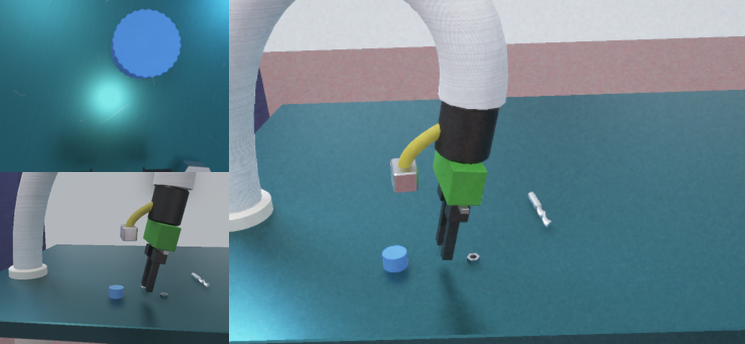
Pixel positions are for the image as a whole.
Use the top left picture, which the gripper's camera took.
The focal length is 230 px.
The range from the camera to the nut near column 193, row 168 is ten centimetres.
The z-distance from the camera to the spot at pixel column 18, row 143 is eleven centimetres.
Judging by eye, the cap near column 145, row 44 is nine centimetres from the camera.
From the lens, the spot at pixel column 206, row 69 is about eleven centimetres away.
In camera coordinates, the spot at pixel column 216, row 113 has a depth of eleven centimetres.
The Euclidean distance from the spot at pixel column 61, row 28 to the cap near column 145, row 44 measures four centimetres.
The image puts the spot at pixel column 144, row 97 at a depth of eleven centimetres.
